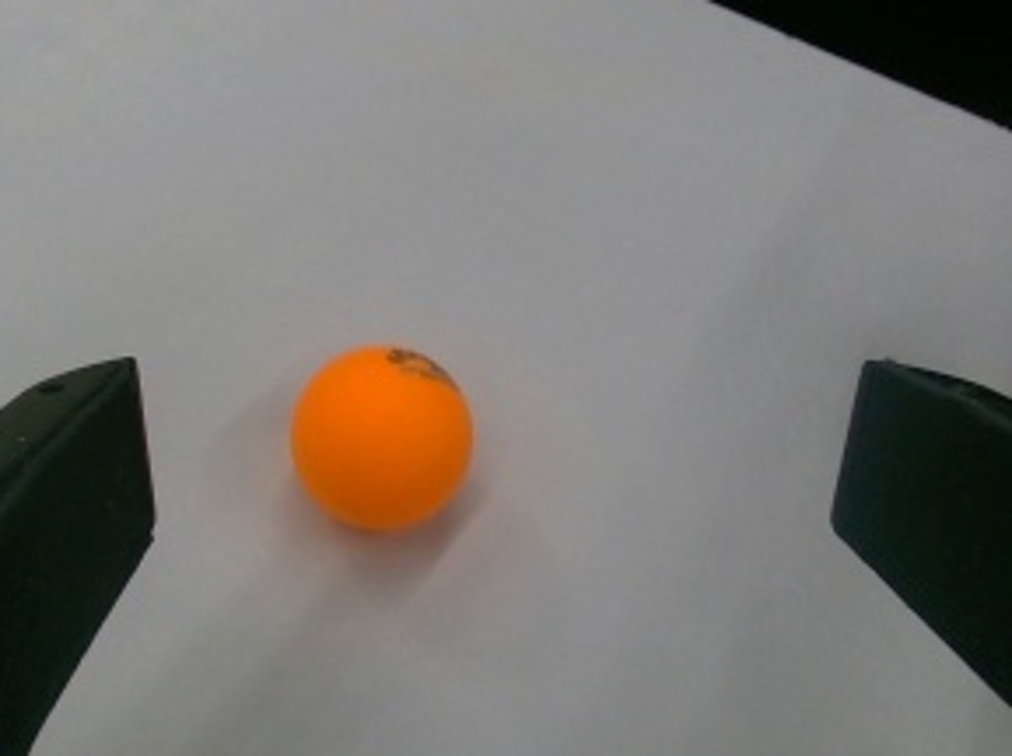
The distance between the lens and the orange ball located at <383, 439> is 0.155 meters.
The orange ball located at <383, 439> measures 0.039 meters across.
